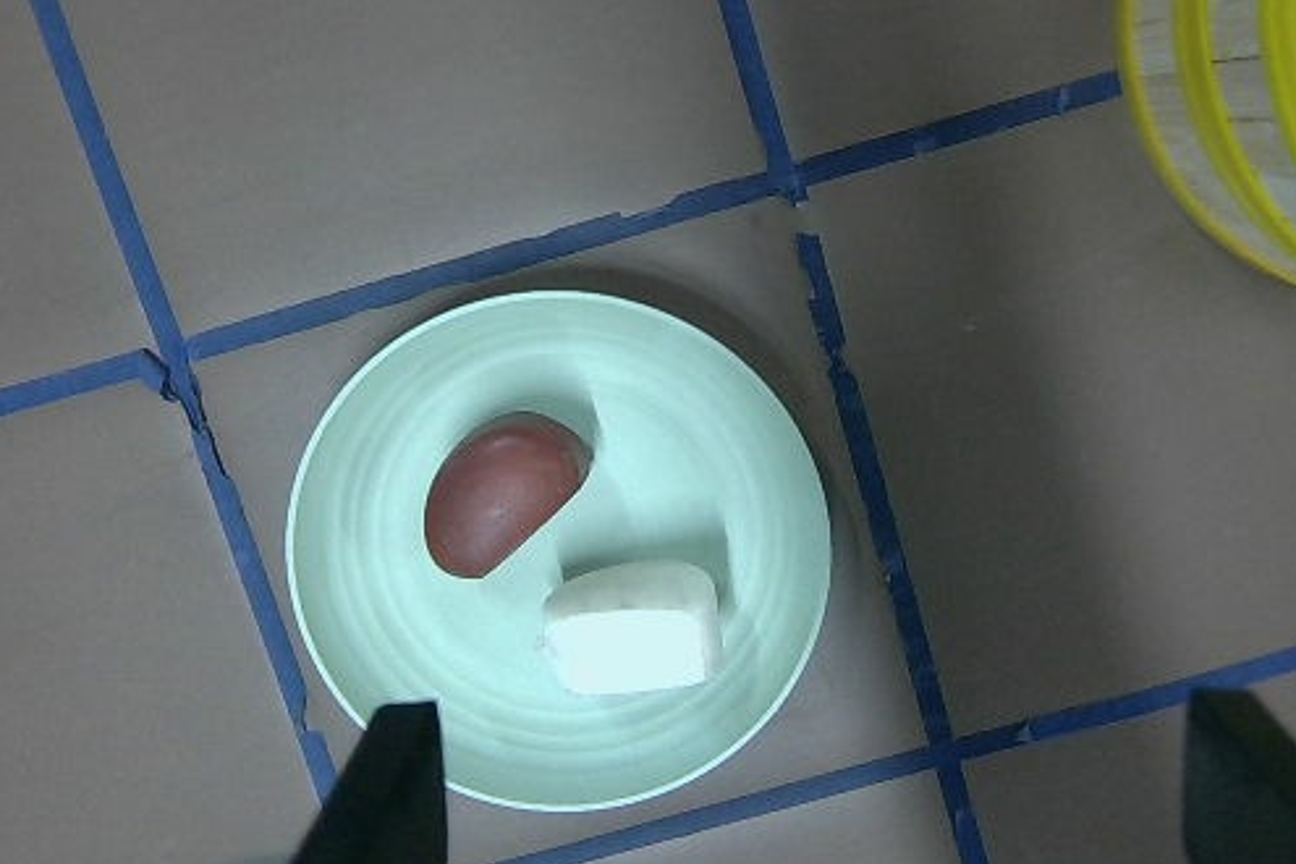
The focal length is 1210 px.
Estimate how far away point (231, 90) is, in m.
0.45
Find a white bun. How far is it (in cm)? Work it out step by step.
Position in the image: (632, 627)
Edge pixels: (543, 641), (719, 616)
Span in the image = √((719 - 543)² + (641 - 616)²) = 178 px
True span ≈ 6.4 cm
Depth = focal length × true span / span in the image = 1210 × 6.4 / 178 = 43.5 cm
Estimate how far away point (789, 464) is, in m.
0.46
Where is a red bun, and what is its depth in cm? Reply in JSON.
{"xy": [506, 493], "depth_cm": 42.5}
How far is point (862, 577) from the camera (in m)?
0.48
